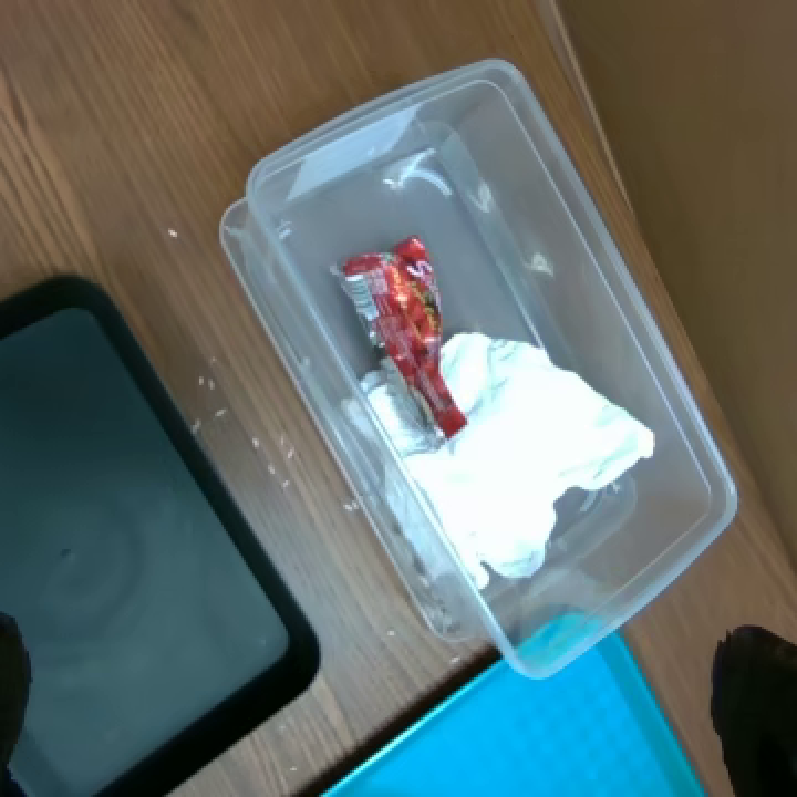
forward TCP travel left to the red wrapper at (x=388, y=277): 39 centimetres.
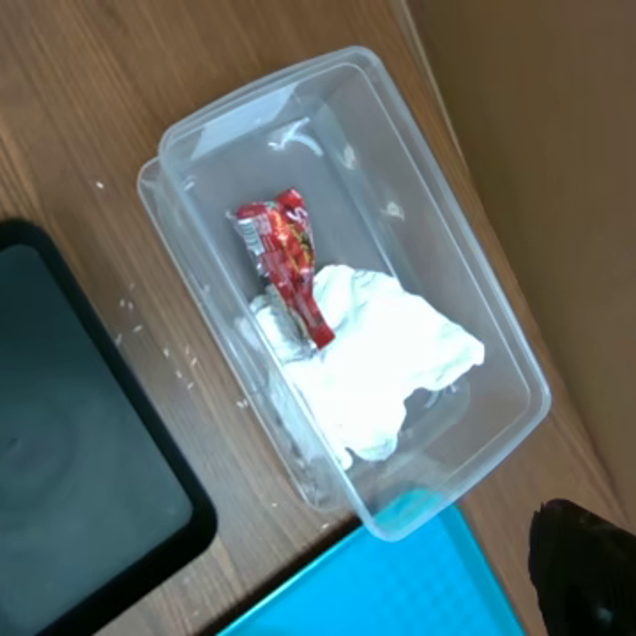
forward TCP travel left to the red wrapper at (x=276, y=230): 38 centimetres.
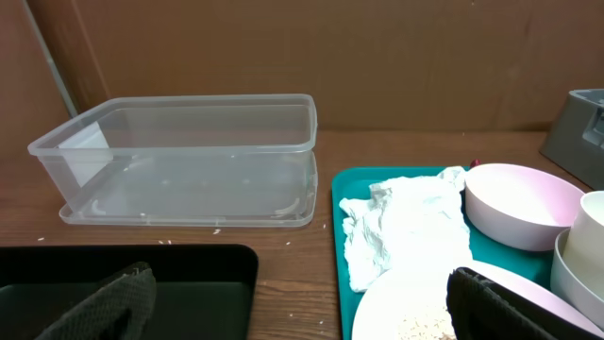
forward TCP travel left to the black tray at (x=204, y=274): 15 centimetres.
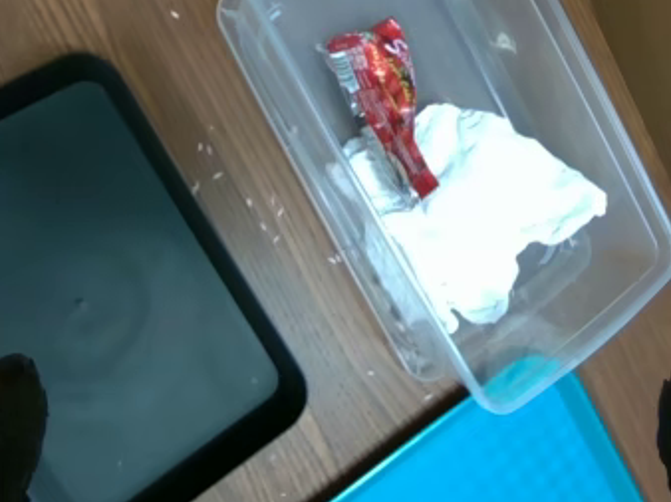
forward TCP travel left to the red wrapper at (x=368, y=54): 38 centimetres.
